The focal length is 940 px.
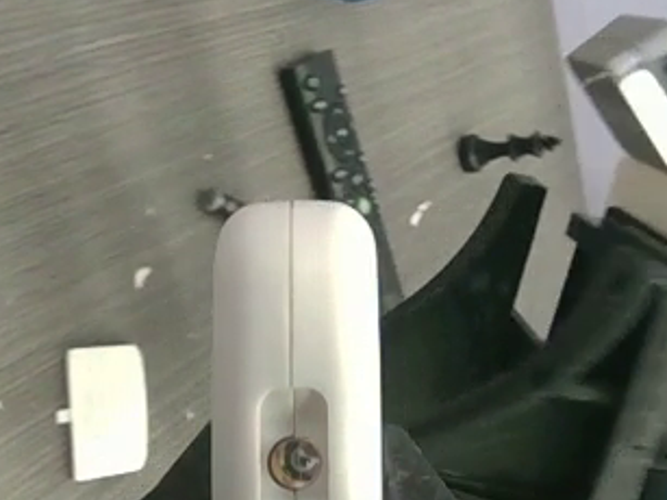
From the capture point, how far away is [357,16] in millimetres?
528

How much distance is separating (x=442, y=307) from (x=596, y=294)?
92 mm

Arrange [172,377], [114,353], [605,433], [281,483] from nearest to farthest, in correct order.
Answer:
[281,483], [605,433], [114,353], [172,377]

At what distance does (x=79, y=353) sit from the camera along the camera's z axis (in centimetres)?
34.5

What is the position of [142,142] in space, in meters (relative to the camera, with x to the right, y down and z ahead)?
(-0.078, -0.043, 0.384)

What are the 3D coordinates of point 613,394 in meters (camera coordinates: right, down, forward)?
(0.073, 0.038, 0.244)

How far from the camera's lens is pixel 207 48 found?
42.1 centimetres

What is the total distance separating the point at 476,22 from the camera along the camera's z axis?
656 mm

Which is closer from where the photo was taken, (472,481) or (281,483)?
(281,483)

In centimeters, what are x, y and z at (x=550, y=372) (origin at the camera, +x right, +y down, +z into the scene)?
(5.7, 3.2, 24.4)

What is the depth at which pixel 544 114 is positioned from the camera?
74.6 cm

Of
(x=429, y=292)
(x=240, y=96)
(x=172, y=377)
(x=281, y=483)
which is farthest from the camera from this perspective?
(x=240, y=96)

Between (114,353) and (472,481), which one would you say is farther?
(114,353)

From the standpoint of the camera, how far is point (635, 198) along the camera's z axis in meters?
0.288

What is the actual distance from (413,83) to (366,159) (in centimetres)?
7.9

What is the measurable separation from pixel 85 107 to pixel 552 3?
52.4cm

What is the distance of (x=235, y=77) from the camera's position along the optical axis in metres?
0.436

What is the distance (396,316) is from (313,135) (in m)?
0.157

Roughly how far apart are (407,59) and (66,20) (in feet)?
0.853

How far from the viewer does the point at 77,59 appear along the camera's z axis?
359mm

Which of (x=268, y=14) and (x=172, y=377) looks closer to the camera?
(x=172, y=377)

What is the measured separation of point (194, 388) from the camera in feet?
1.302

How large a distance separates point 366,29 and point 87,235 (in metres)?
0.240
